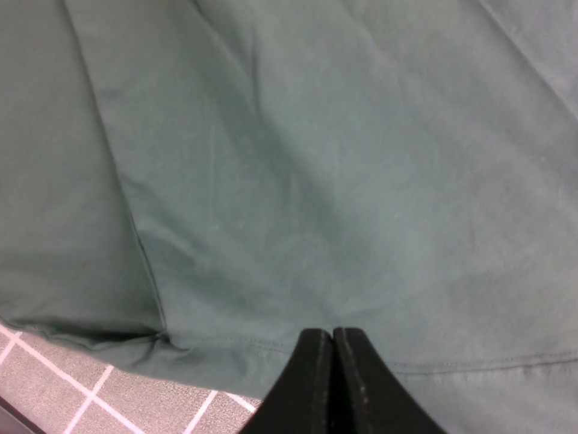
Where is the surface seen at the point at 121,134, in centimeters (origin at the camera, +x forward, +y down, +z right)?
(27.2, -4.0, -8.2)

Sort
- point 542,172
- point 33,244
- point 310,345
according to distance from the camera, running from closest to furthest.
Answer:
point 310,345 → point 542,172 → point 33,244

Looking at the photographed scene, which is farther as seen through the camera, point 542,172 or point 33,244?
point 33,244

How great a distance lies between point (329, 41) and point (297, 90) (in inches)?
1.09

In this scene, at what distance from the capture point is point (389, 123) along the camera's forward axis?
10.07 inches

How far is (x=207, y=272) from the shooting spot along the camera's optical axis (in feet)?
0.855

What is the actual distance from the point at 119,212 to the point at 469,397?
187 mm

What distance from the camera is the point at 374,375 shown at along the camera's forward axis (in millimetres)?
92

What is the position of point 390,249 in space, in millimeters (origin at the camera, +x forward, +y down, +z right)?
(252, 15, 47)

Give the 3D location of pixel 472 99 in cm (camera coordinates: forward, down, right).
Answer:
(25.1, -5.5, 8.5)

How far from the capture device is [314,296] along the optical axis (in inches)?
10.07

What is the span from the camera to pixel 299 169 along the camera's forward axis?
259 millimetres

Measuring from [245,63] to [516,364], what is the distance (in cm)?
18.8

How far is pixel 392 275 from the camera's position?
0.826 ft

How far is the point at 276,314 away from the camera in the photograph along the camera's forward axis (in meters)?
0.258

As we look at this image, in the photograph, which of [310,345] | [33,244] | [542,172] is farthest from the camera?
[33,244]

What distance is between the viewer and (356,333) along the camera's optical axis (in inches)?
4.40

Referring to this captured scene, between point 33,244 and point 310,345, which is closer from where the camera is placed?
point 310,345

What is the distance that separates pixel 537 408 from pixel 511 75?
152 mm

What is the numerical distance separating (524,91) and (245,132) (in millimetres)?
130

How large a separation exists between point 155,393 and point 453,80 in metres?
0.209

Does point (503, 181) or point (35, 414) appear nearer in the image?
point (503, 181)

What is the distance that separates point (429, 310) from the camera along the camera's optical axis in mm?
249
